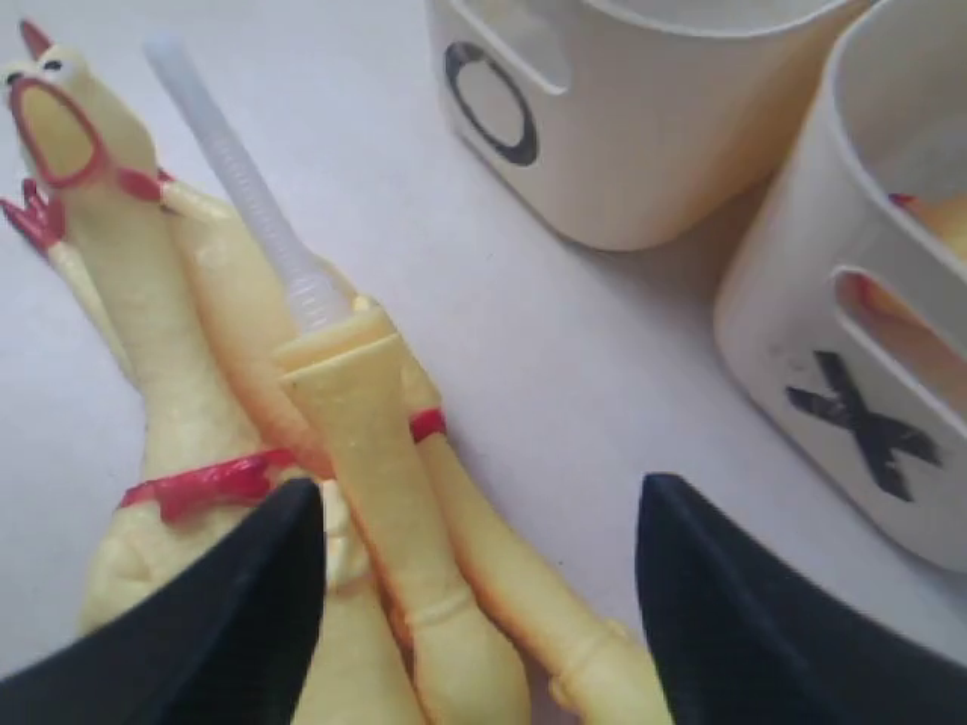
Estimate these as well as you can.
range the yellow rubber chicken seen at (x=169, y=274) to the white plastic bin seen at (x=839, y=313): 0.204 m
